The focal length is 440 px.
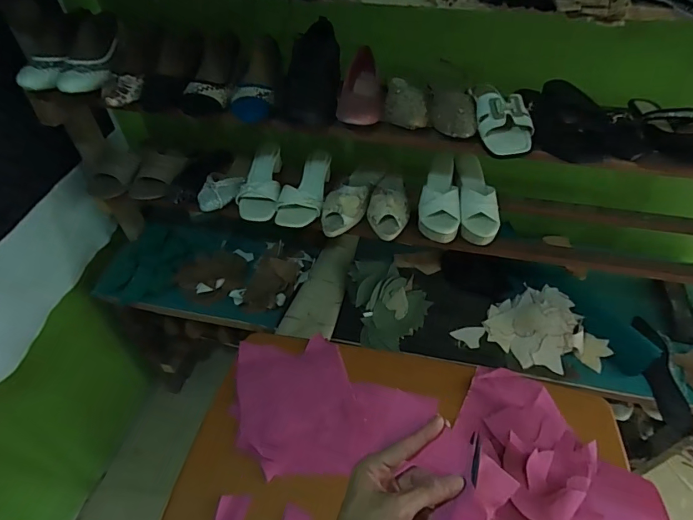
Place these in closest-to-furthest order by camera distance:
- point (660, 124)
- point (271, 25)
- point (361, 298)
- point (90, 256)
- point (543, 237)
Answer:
point (660, 124) < point (271, 25) < point (361, 298) < point (90, 256) < point (543, 237)

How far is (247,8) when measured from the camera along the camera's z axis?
84.8cm

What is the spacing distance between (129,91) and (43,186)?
1.263 ft

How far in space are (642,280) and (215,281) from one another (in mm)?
1074

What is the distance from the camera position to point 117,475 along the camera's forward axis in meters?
1.35

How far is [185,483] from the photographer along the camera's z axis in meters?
0.71

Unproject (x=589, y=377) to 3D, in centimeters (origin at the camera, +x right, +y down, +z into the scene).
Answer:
(54.5, 26.3, 97.8)

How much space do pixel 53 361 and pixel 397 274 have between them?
861 mm

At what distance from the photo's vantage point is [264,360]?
849mm

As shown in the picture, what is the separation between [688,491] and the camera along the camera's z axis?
131.8cm

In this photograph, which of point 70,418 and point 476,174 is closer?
point 476,174

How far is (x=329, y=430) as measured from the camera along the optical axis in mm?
781

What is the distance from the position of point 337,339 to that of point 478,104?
564mm

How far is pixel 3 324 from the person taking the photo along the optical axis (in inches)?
35.57

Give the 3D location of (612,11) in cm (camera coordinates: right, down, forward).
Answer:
(32.5, -30.2, 53.2)

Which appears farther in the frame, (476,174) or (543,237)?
(543,237)

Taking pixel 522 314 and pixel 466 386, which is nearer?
pixel 466 386

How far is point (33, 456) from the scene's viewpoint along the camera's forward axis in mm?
1083

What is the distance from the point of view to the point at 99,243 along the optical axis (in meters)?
1.16

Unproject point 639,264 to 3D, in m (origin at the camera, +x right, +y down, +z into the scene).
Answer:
(0.763, 0.011, 1.134)

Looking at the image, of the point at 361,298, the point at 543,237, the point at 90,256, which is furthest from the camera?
the point at 543,237

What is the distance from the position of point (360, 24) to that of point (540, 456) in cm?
85.3

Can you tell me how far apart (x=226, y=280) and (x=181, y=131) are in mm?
405
